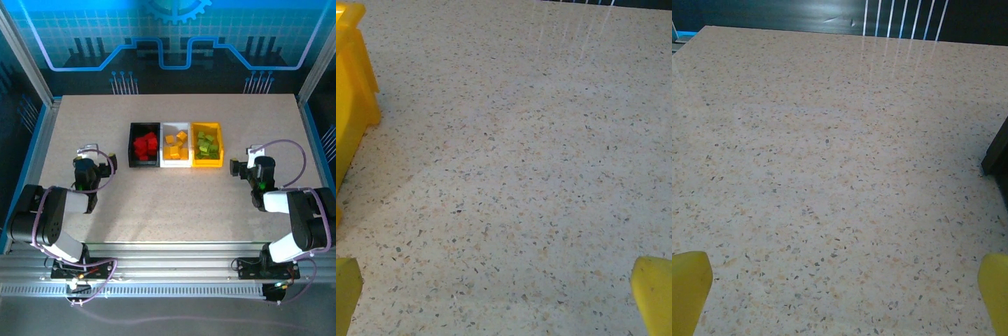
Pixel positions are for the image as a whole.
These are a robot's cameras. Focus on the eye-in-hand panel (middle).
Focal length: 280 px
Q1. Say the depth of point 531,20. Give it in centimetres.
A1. 35.6 centimetres.

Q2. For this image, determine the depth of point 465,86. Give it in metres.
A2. 0.259 metres.

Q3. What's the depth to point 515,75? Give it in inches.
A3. 10.9 inches.

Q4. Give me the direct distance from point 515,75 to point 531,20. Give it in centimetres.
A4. 12.8 centimetres.

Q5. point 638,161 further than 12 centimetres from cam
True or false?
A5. True.

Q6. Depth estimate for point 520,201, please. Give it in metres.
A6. 0.187 metres.

